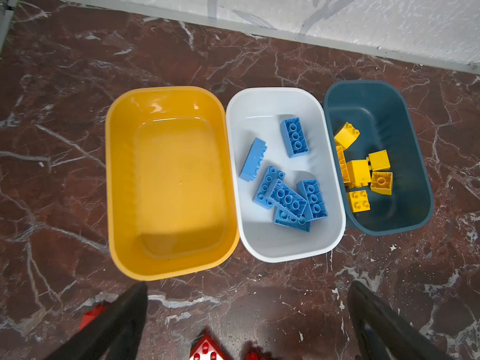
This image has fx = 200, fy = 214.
1. Which gripper side, left or right, should face the blue lego near [291, 129] for a sideways push, as the camera sees it?
right
2. In the camera view, is neither 'the gripper is right of the blue lego near [291, 129]' nor 'the blue lego near [291, 129] is left of the gripper' false?
no
